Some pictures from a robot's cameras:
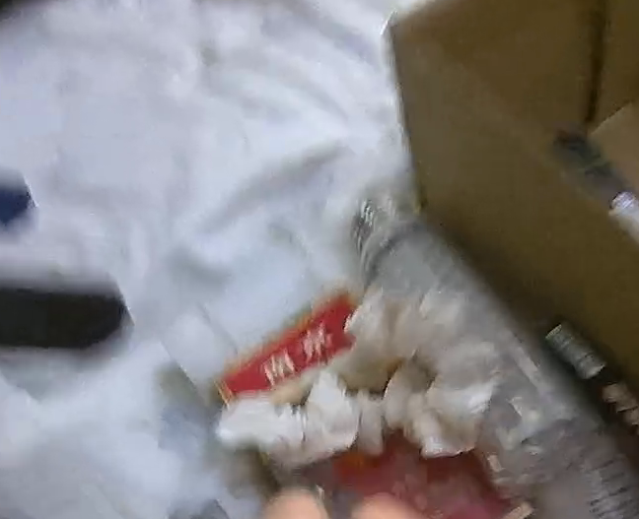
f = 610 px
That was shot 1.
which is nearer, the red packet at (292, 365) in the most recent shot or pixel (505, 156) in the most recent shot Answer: Of the red packet at (292, 365) in the most recent shot and pixel (505, 156) in the most recent shot, nearest the camera position is pixel (505, 156) in the most recent shot.
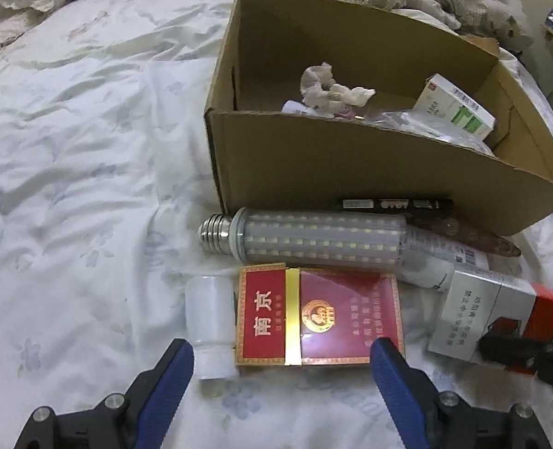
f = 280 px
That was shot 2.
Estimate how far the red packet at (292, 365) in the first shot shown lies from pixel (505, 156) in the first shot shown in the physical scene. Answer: Measured point to point, pixel (505, 156) in the first shot shown and the red packet at (292, 365) in the first shot shown are 9.0cm apart.
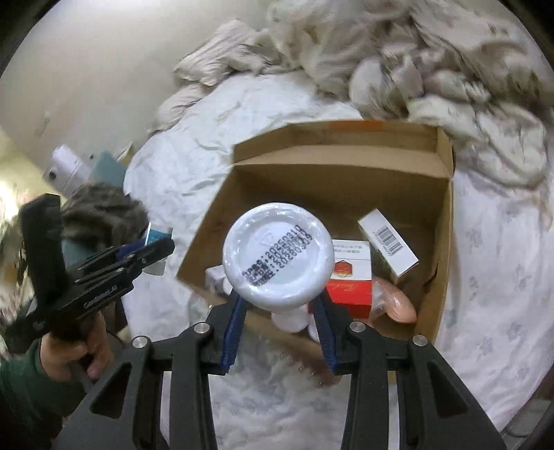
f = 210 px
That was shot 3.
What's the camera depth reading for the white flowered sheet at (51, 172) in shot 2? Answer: The camera sees the white flowered sheet at (51, 172) in shot 2 at a depth of 20.5cm.
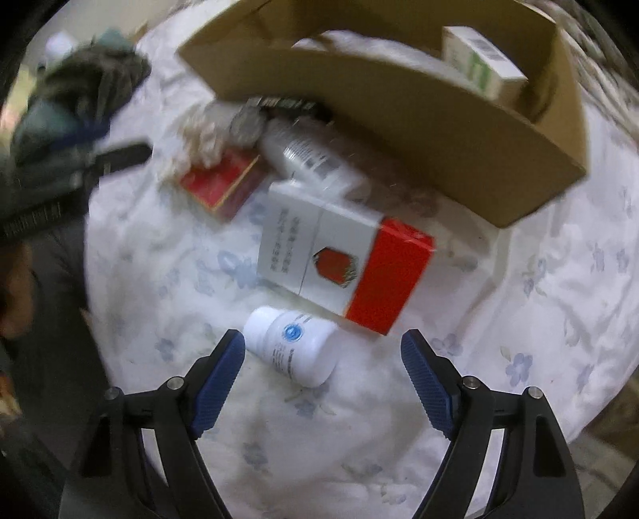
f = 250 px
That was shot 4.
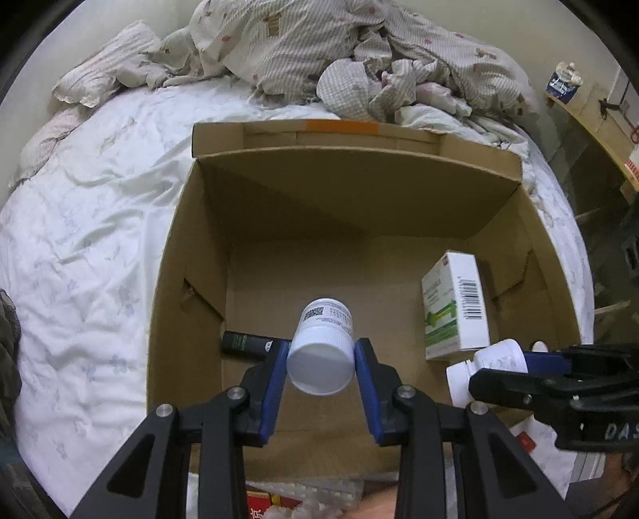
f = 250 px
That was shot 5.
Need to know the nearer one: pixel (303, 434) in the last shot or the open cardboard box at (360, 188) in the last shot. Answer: Between pixel (303, 434) in the last shot and the open cardboard box at (360, 188) in the last shot, the lens is nearest to pixel (303, 434) in the last shot.
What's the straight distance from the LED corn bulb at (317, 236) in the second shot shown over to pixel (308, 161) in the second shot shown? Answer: The distance separating the LED corn bulb at (317, 236) in the second shot shown and pixel (308, 161) in the second shot shown is roughly 3.9cm.
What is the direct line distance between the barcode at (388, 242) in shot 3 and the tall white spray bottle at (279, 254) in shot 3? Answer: From the barcode at (388, 242) in shot 3 to the tall white spray bottle at (279, 254) in shot 3 it is 15.6cm.
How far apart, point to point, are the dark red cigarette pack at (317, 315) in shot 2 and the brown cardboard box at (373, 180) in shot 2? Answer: Measured point to point, the dark red cigarette pack at (317, 315) in shot 2 and the brown cardboard box at (373, 180) in shot 2 are 7.8cm apart.
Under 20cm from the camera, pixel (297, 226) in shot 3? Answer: yes
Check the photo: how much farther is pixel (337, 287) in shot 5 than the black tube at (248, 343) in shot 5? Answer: Subtracting the depth of the black tube at (248, 343) in shot 5 from that of pixel (337, 287) in shot 5 gives 3.5cm.
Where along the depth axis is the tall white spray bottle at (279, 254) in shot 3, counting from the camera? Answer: The tall white spray bottle at (279, 254) in shot 3 lies at roughly 8.9cm from the camera.
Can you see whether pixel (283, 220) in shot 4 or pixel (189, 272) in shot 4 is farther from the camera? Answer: Between pixel (283, 220) in shot 4 and pixel (189, 272) in shot 4, the greater distance from the camera belongs to pixel (189, 272) in shot 4.
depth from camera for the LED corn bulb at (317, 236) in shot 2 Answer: From the lens, the LED corn bulb at (317, 236) in shot 2 is about 14.7cm away.
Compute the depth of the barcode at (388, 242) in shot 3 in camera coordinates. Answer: Measured from the camera, the barcode at (388, 242) in shot 3 is 19.8cm away.
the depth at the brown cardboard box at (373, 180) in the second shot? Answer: Looking through the camera, the brown cardboard box at (373, 180) in the second shot is about 14.7cm away.
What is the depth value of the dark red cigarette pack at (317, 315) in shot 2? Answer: The dark red cigarette pack at (317, 315) in shot 2 has a depth from the camera of 14.2cm.
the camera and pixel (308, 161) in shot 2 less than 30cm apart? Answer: yes
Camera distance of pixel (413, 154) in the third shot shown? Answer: The distance between the lens and pixel (413, 154) in the third shot shown is 24.0cm.
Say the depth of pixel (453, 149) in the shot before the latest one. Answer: Pixel (453, 149) in the shot before the latest one has a depth from the camera of 10.0cm.
